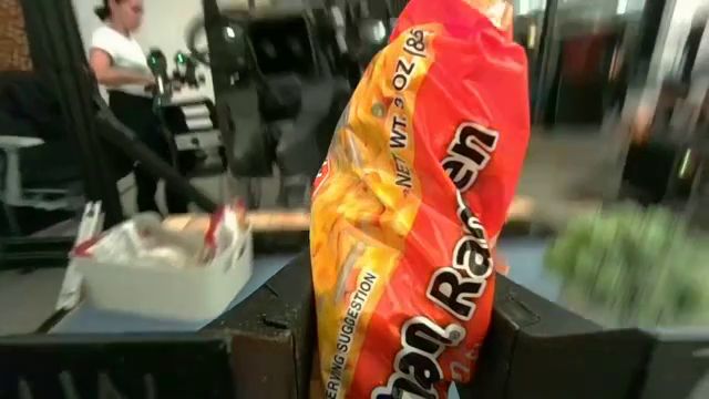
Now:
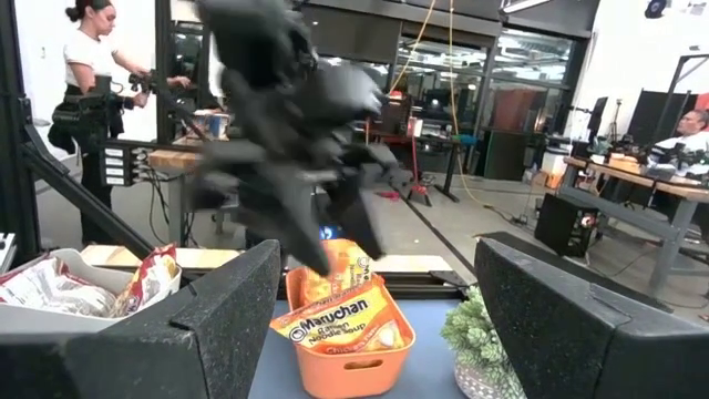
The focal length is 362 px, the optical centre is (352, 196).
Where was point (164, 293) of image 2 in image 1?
[238, 245]
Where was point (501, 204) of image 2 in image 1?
[578, 154]
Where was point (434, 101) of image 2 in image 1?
hidden
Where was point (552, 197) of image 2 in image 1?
[640, 142]
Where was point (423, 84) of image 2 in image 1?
hidden
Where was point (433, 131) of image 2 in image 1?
hidden
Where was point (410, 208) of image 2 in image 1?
hidden
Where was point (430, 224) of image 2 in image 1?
hidden
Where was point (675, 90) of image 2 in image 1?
out of view
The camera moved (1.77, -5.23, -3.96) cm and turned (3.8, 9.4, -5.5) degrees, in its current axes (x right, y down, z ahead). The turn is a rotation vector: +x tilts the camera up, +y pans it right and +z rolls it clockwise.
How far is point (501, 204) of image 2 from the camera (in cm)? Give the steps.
Same point in image 1: (578, 154)
Lens distortion: small
With the camera's turn undone = (578, 154) rotated by (-3.8, -9.4, 5.5) degrees = (504, 198)
Disparity in y = 198 - 204 = -6 px, too small to triangulate
Depth by eye ~ 458.4 cm
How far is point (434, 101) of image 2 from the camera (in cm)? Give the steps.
Same point in image 1: hidden, so can't triangulate
Depth by eye ~ 464.3 cm
